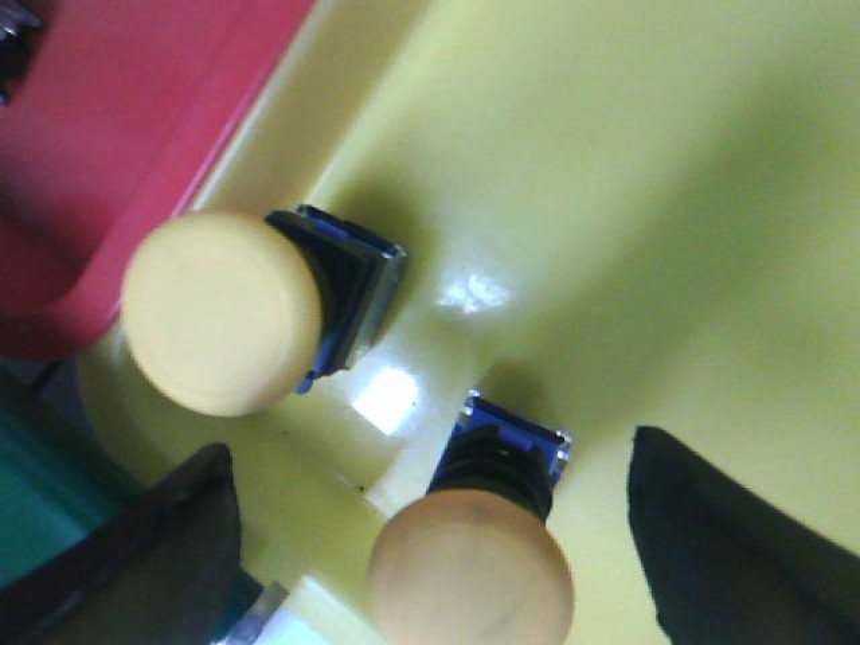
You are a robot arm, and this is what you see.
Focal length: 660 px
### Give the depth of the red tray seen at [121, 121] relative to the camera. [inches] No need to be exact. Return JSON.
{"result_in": 8}

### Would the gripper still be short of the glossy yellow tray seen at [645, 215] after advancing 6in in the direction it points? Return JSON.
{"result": false}

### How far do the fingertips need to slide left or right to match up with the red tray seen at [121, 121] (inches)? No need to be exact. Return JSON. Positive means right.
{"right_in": -4}

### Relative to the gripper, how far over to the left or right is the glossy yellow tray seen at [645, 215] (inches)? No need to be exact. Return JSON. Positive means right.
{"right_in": 2}

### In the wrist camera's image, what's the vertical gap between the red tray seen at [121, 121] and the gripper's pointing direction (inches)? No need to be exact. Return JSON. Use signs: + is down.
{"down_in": -2}

